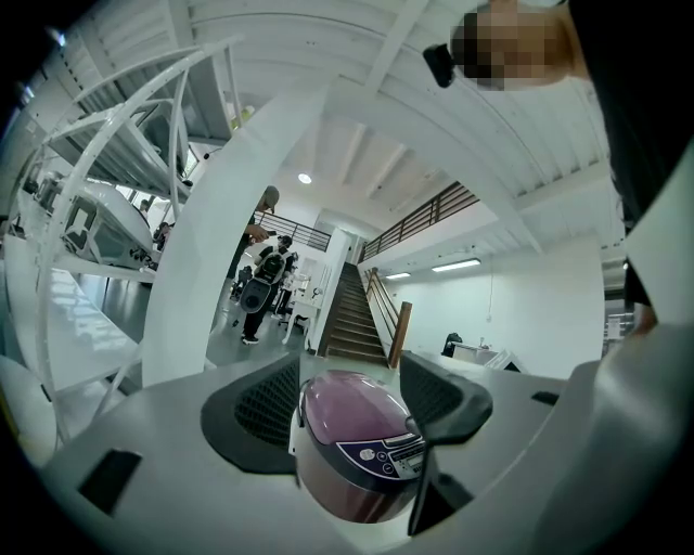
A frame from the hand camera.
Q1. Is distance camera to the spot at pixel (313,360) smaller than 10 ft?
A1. yes

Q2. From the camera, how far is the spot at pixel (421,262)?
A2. 14.2 ft

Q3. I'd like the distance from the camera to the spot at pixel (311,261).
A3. 20.9 ft

